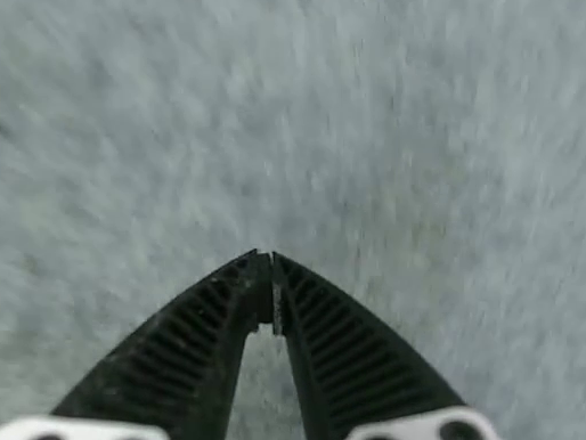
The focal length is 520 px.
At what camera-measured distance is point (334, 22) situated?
20.8 centimetres

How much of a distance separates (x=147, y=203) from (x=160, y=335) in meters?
0.092

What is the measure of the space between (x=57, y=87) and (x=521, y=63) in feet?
0.668

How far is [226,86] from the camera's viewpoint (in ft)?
0.630

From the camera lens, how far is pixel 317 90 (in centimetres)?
20.6

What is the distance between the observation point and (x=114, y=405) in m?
0.084

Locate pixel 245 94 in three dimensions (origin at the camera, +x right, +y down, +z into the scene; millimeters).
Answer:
(-18, -48, 195)

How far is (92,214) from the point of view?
17.7 centimetres

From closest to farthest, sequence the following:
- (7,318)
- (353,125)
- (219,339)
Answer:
1. (219,339)
2. (7,318)
3. (353,125)

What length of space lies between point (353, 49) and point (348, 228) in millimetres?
74

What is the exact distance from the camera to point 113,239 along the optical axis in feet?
0.591

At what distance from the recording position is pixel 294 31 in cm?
20.1

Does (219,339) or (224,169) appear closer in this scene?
(219,339)

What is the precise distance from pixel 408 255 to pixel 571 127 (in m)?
0.115

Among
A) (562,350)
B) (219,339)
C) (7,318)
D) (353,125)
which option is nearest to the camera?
(219,339)

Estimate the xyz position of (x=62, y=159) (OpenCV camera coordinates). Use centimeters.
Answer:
(-7.6, -2.0, 17.3)

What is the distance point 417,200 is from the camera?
22.7 centimetres

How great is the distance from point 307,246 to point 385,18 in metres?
0.103

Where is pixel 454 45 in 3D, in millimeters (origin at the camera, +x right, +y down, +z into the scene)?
(73, -79, 230)

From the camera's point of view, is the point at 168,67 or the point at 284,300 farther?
the point at 168,67

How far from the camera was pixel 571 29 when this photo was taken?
25.8 centimetres

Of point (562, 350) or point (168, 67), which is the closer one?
point (168, 67)

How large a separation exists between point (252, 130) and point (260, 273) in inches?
3.40
